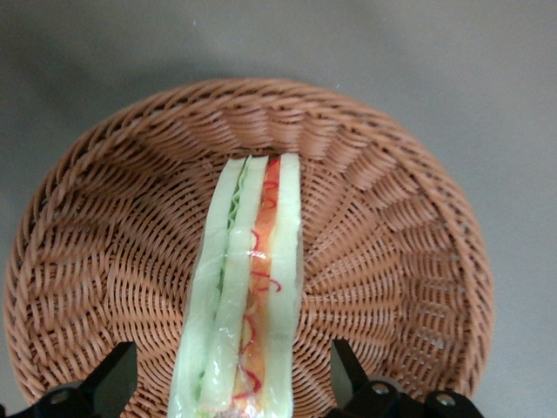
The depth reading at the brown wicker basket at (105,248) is 23 cm.
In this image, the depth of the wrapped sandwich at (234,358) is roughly 14 cm.
